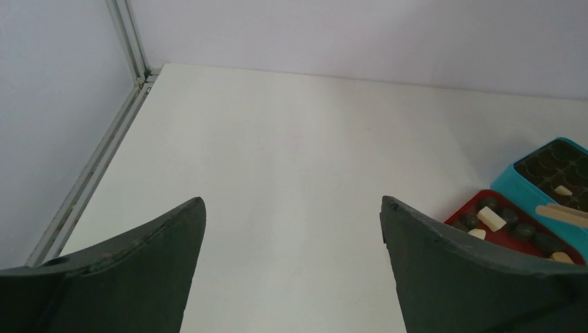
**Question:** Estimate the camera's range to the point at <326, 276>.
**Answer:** Roughly 0.390 m from the viewpoint.

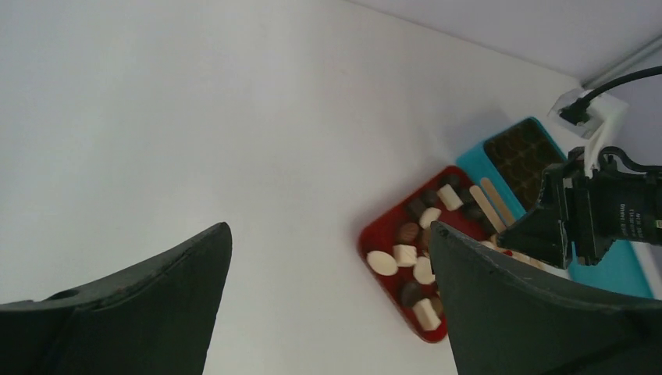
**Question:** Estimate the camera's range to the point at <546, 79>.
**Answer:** Roughly 0.763 m from the viewpoint.

